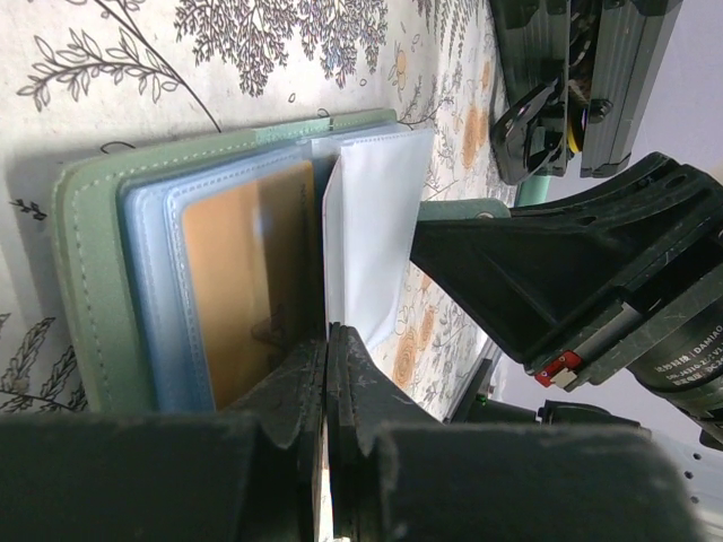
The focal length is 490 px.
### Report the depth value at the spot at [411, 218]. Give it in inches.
Roughly 8.1in

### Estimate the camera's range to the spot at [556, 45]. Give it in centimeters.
Roughly 36.2cm

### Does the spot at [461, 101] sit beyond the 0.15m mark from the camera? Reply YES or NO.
YES

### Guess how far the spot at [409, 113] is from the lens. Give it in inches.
Roughly 9.1in

